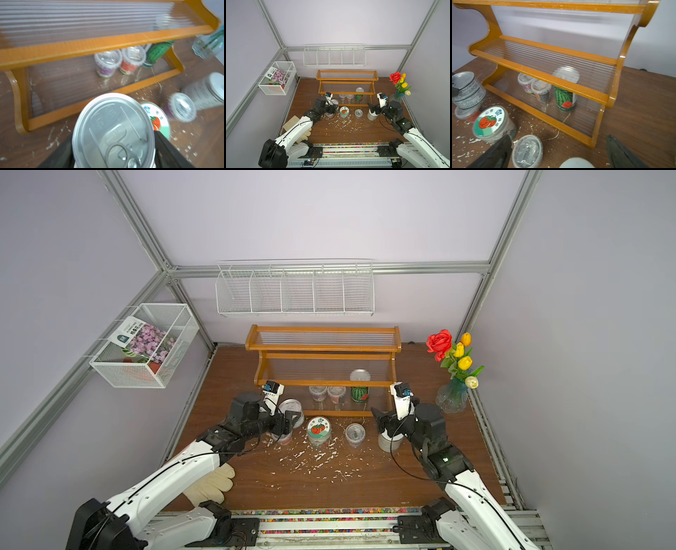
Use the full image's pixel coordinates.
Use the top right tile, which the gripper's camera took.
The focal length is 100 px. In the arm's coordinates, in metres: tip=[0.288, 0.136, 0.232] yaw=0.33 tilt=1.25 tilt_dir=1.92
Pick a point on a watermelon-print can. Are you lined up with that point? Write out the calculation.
Watermelon-print can: pixel (566, 96)
Spot straight below the gripper: (561, 165)
Offset right in the image ≈ 0.016 m
Offset up in the image ≈ 0.146 m
Image right, in the arm's axes = (cos(yaw), sin(yaw)) = (cos(0.33), sin(0.33)) = (0.946, 0.324)
Image up, in the arm's axes = (-sin(yaw), cos(yaw)) = (-0.324, 0.946)
Move = offset right · image right + offset up · image up = 0.016 · (0.946, 0.324) + 0.146 · (-0.324, 0.946) = (-0.032, 0.143) m
Goal = tip + move = (0.288, 0.136) + (-0.032, 0.143) = (0.256, 0.279) m
Length of the move = √((-0.032)² + 0.143²) = 0.147 m
Lined up (within 0.02 m)? 0.147 ≥ 0.02, so no
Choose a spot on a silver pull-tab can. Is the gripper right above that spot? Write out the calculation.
Silver pull-tab can: pixel (465, 89)
Spot straight below the gripper: (561, 165)
Offset right in the image ≈ -0.218 m
Offset up in the image ≈ 0.121 m
Image right, in the arm's axes = (cos(yaw), sin(yaw)) = (cos(0.33), sin(0.33)) = (0.946, 0.324)
Image up, in the arm's axes = (-sin(yaw), cos(yaw)) = (-0.324, 0.946)
Move = offset right · image right + offset up · image up = -0.218 · (0.946, 0.324) + 0.121 · (-0.324, 0.946) = (-0.245, 0.044) m
Goal = tip + move = (0.288, 0.136) + (-0.245, 0.044) = (0.043, 0.180) m
Length of the move = √((-0.245)² + 0.044²) = 0.249 m
Lined up (within 0.02 m)? 0.249 ≥ 0.02, so no
